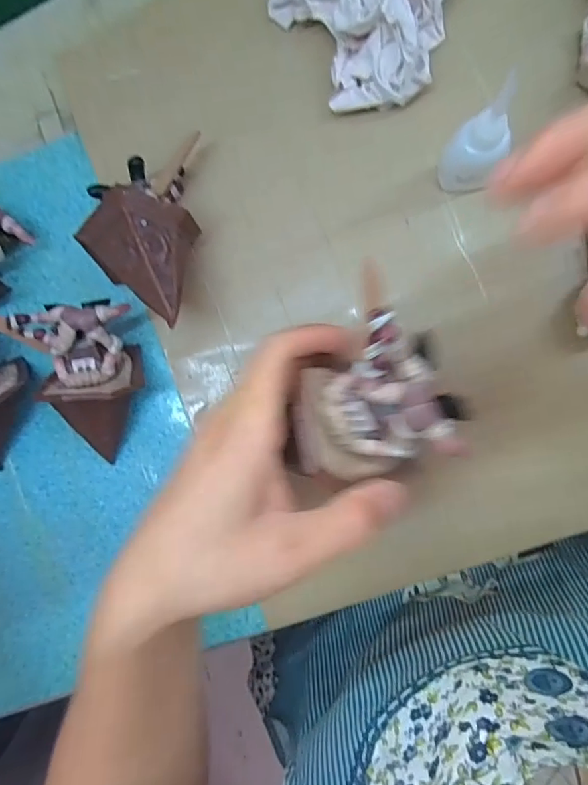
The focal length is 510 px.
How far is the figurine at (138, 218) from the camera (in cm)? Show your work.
Edge pixels: (199, 132), (150, 309)
Real size: about 10.9 cm
Size in pixels = sqrt((199 - 150)^2 + (309 - 132)^2) = 184 px
Depth = focal length * real size / size in pixels = 510 * 10.9 / 184 = 30.2 cm
